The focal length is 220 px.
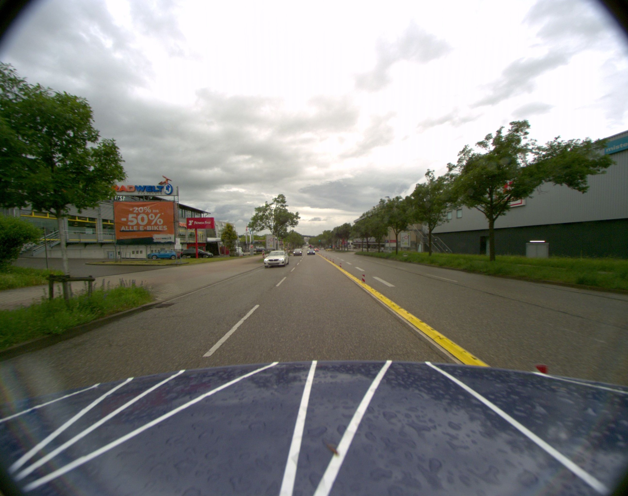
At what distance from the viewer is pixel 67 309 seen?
4.92 metres

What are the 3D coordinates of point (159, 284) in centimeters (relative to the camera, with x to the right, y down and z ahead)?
(-750, 162, 1059)

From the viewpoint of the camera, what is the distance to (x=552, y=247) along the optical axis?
76.5 ft

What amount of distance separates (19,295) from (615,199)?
124ft

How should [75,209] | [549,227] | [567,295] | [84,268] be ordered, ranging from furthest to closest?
[549,227] → [84,268] → [567,295] → [75,209]

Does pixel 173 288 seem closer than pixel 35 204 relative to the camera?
No

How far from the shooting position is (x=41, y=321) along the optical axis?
4.39 m

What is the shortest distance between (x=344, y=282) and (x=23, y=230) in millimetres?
14839

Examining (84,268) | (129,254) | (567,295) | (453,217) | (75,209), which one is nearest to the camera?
(75,209)

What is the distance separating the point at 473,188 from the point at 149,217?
81.9 ft

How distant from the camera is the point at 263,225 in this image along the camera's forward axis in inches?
1339

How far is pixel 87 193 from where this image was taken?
18.4 feet

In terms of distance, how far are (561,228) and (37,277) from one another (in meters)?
40.5

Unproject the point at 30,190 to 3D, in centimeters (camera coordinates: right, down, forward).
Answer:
(-543, -115, 421)

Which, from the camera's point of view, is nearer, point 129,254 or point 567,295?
point 567,295

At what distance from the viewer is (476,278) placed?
12.2 metres

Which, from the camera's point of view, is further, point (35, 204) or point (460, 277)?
point (460, 277)

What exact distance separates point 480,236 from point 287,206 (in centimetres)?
2936

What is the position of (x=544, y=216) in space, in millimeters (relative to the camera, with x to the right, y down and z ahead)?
(24880, -3719, 23990)

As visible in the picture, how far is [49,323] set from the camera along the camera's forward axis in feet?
14.8

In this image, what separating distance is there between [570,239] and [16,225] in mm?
40408

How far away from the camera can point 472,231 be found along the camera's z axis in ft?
114

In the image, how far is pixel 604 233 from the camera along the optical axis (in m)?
19.2
